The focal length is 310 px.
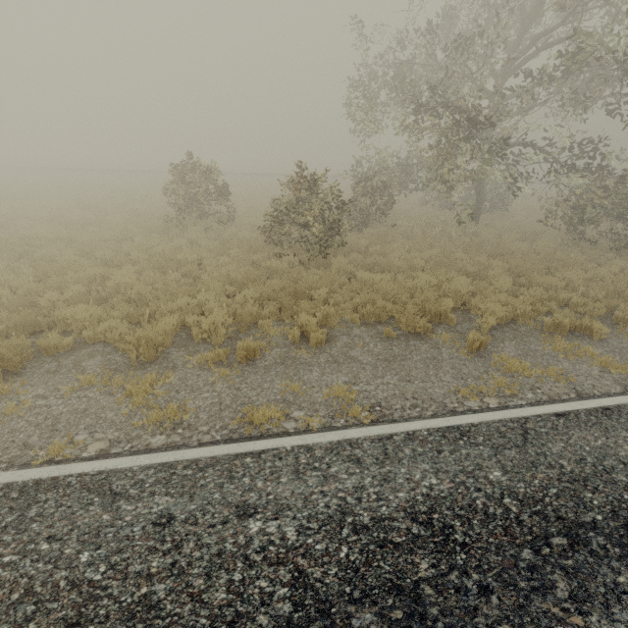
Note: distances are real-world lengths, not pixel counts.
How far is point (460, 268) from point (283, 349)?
280 inches

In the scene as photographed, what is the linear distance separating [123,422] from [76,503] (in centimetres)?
133

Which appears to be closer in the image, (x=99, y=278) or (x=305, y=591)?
(x=305, y=591)

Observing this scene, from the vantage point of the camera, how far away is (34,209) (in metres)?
16.7

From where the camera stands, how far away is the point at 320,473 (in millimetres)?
3750

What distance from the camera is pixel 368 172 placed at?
55.1ft

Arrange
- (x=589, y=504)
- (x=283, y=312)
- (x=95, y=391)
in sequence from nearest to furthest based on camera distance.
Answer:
(x=589, y=504)
(x=95, y=391)
(x=283, y=312)

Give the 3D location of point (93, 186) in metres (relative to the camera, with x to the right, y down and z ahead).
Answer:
(-18.28, -10.55, 26.06)

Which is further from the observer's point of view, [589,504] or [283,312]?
[283,312]

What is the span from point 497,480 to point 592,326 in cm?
546

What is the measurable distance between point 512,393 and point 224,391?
4.91 m

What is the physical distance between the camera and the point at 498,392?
5.43 m

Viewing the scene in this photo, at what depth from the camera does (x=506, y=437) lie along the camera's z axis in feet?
14.2

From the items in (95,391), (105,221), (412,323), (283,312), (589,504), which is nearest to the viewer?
(589,504)

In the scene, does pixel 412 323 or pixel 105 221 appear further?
pixel 105 221

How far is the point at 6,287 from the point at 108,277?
2362 millimetres

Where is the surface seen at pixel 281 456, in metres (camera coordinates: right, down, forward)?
(-0.41, 1.80, 3.96)

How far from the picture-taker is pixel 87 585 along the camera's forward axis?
271cm

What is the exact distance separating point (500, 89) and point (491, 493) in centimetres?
1711

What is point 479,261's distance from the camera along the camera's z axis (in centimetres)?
1112

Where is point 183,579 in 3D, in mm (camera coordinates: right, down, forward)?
(-1144, 2335, 2762)

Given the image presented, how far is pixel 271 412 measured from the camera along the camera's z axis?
472cm

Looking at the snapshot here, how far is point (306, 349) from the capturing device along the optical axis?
6.38 meters
